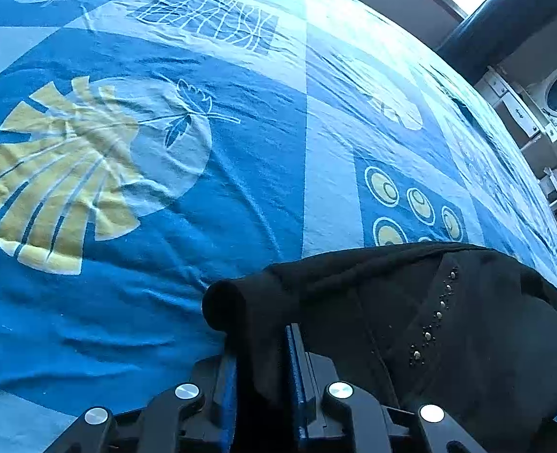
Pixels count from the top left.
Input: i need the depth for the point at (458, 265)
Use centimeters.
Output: roughly 20.9 centimeters
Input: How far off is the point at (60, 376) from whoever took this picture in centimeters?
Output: roughly 7.7 centimeters
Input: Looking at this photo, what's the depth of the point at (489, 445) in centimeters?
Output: roughly 12.5 centimeters
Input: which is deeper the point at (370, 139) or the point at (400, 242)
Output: the point at (370, 139)
